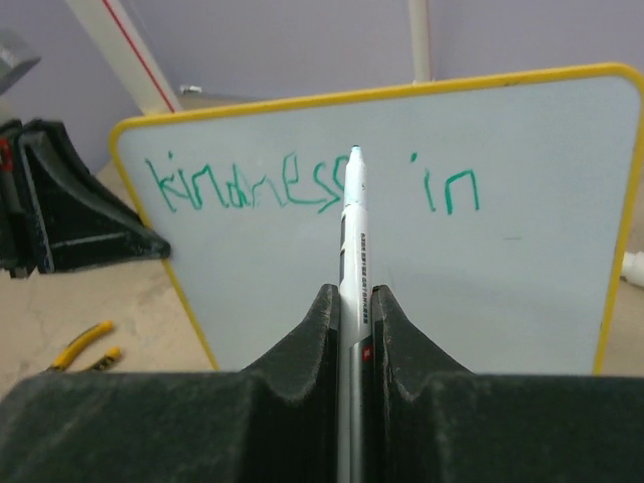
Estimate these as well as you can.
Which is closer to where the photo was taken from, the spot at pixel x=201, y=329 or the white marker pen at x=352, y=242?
The white marker pen at x=352, y=242.
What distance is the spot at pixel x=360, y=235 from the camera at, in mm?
144 mm.
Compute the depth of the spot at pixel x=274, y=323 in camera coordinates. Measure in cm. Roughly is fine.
38 cm.
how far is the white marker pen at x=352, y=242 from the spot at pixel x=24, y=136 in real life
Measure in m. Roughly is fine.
0.26 m.
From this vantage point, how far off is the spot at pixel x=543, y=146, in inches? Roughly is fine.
9 in.
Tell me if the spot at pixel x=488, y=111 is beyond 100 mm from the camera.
Yes.
